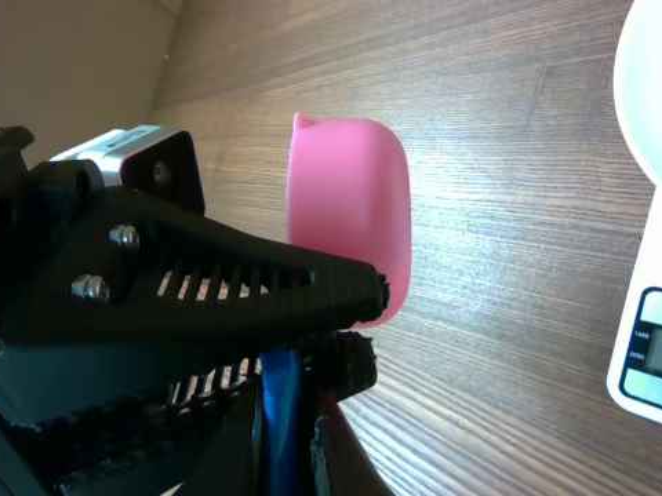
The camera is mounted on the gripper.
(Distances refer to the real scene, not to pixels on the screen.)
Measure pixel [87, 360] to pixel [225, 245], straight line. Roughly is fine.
4 cm.
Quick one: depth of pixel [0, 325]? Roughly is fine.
7 cm.
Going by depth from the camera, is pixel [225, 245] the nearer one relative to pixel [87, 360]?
No.
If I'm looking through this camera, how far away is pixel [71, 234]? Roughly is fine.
10 cm.
